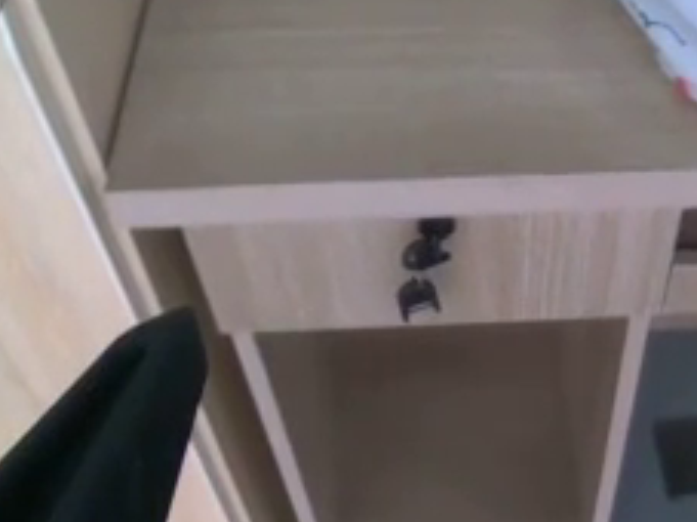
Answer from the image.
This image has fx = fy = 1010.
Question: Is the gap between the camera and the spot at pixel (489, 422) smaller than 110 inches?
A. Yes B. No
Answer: A

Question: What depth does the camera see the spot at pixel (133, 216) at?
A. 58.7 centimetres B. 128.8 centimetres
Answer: A

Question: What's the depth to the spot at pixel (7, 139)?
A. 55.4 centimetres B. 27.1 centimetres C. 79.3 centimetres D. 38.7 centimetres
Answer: A

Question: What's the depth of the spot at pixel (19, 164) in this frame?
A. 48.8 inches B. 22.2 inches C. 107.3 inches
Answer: B

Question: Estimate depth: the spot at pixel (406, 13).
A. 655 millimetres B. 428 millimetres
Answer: A

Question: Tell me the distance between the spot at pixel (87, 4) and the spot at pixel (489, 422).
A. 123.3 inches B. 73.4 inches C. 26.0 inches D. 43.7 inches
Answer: C

